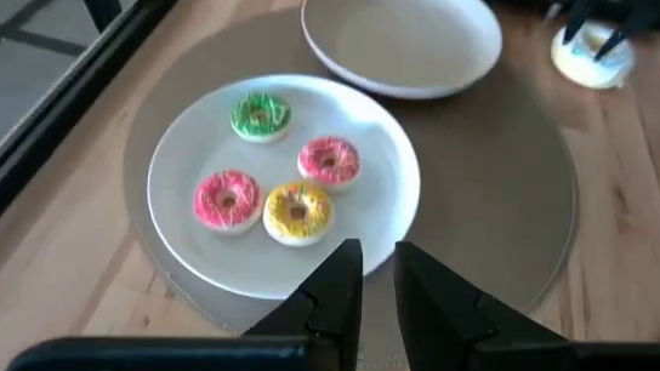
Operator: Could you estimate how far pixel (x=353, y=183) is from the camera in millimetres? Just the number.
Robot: 316
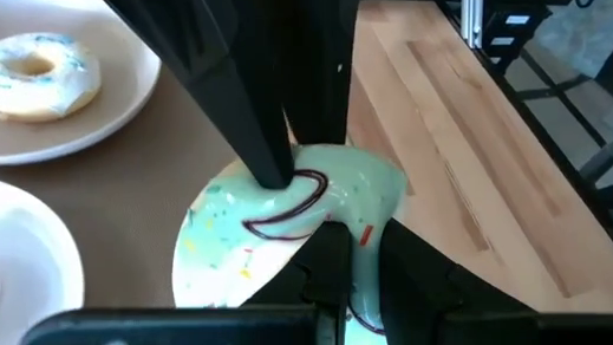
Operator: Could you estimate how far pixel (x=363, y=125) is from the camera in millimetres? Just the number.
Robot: 395
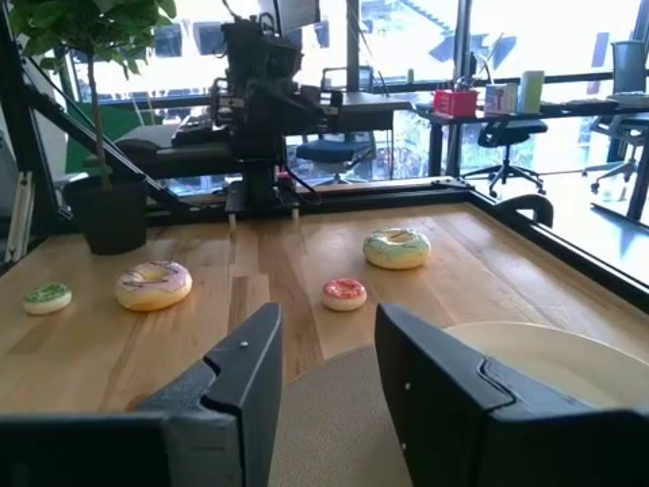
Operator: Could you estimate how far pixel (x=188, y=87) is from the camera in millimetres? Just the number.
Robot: 3206
